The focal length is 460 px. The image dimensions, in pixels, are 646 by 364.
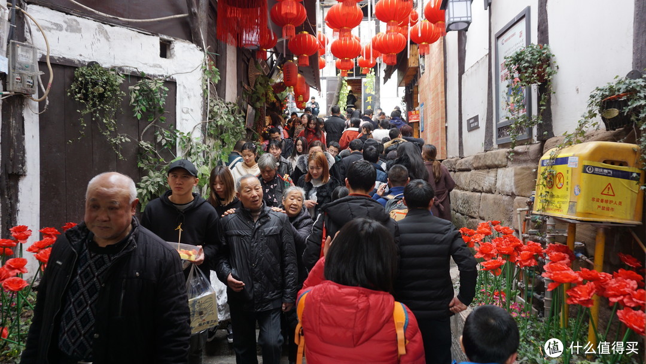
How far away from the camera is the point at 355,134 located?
34.8 feet

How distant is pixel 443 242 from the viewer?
3.25m

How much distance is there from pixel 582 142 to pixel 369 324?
2.82 metres

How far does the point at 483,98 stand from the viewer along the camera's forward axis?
7512mm

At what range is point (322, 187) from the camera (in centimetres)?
575

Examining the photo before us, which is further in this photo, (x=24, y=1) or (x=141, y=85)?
(x=141, y=85)

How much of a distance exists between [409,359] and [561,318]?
2134 millimetres

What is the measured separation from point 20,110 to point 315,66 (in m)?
10.8

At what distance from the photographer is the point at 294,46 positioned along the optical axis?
10.1 meters

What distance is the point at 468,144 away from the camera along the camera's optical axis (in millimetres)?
8625

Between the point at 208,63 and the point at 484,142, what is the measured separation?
4.53 m

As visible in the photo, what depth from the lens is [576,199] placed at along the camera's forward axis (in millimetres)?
3428

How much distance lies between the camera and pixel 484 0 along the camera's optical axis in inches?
290

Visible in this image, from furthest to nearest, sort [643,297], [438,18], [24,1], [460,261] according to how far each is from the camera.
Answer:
[438,18] > [24,1] > [460,261] > [643,297]

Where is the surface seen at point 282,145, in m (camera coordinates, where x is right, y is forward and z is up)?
(-0.86, 9.87, 0.79)

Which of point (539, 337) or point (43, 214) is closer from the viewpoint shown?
point (539, 337)

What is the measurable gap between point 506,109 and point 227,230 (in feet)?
14.6

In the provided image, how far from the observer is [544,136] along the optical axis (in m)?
5.25

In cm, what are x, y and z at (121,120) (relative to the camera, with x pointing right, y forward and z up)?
(-264, 604, 80)

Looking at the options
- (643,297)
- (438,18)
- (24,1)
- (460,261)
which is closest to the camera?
(643,297)

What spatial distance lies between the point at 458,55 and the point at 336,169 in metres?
4.31

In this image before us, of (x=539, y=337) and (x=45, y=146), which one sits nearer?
(x=539, y=337)

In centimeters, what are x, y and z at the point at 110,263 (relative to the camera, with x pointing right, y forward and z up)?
(-102, 222, -39)
